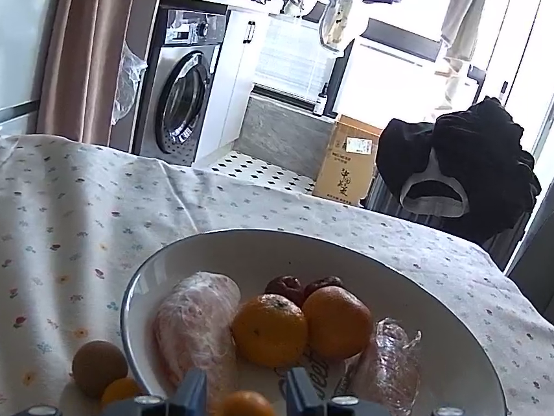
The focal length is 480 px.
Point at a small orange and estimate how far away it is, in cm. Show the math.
Position in the image: (271, 330)
Edge pixels: (232, 330), (307, 330)
Size in the image = 307 − 232 = 75 px
Real size ≈ 3.9 cm
Depth = focal length × real size / size in the image = 480 × 3.9 / 75 = 25.0 cm
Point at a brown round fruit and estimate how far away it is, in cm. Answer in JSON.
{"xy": [98, 363], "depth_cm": 20.8}
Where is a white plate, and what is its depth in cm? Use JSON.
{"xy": [457, 374], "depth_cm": 25.9}
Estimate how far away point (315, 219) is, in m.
0.458
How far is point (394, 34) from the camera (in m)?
2.351
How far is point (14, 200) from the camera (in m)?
0.335
